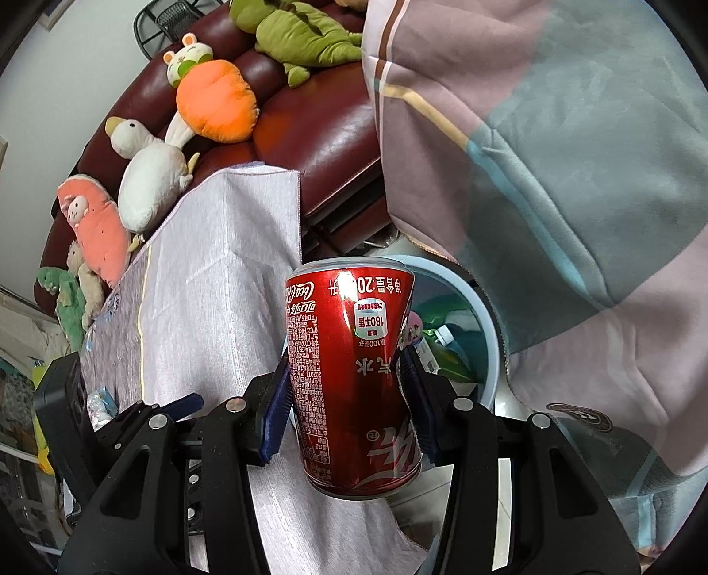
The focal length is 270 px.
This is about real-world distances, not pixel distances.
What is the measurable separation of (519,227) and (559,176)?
0.056 m

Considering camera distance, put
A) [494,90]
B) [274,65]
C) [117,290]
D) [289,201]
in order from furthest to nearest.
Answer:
[274,65], [117,290], [289,201], [494,90]

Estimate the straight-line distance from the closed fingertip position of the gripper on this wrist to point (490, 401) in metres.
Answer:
0.149

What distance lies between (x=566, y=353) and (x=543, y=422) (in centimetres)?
14.8

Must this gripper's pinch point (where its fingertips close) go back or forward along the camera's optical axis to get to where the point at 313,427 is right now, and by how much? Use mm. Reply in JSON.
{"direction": "back", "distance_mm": 41}

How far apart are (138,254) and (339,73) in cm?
67.8

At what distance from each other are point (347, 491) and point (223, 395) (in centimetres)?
21.5

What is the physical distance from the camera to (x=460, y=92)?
172 mm

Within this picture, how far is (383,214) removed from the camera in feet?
2.160

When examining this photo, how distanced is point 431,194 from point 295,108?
501 millimetres

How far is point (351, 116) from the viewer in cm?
46.5

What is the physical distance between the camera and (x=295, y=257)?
456 mm

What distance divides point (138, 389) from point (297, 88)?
0.830m

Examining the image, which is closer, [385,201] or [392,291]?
[392,291]

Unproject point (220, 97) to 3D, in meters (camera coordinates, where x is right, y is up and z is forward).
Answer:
(-0.382, 0.557, 0.594)

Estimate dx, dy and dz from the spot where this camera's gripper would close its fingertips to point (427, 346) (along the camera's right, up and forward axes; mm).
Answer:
(103, -45, 222)

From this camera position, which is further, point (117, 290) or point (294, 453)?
point (117, 290)

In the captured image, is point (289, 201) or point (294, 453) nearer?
point (294, 453)

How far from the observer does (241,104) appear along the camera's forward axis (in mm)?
625

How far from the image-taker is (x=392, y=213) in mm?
377

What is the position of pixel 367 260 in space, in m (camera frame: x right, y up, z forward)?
(0.006, 0.009, 0.094)

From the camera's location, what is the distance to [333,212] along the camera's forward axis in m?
0.581

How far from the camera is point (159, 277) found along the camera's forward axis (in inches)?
16.15

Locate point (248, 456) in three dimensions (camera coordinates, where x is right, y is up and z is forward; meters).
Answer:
(-0.030, -0.050, 0.064)

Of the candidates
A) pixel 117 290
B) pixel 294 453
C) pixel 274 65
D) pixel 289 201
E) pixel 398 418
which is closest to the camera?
pixel 398 418

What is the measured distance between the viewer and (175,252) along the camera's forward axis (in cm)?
41.4

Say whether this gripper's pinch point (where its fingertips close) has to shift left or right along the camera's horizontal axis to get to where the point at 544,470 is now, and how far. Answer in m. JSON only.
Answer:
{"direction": "right", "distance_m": 0.048}
